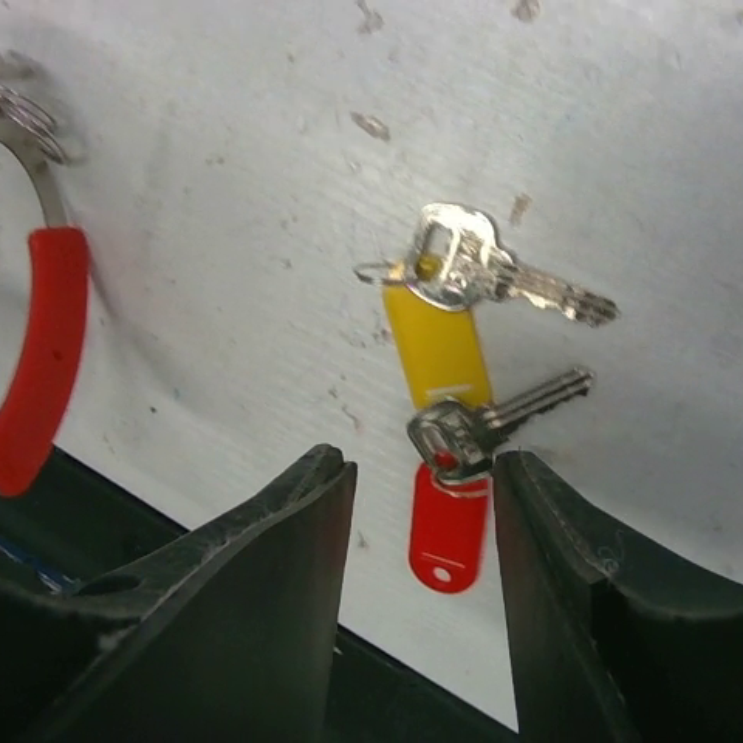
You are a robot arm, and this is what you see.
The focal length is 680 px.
**left or right of the gripper, the bare silver key at pixel (463, 270)?**
The bare silver key at pixel (463, 270)? right.

**lateral offset of the red-tagged key at pixel (449, 510) from the gripper fingers?**
Roughly 0.8 cm to the right.

**Does the TCP fall short of the bare silver key at pixel (463, 270) after 10 cm along its heading?**
No.

**What is the remaining forward travel for the fingers to reach the red-tagged key at pixel (449, 510)?**
About 1.3 cm along the axis.

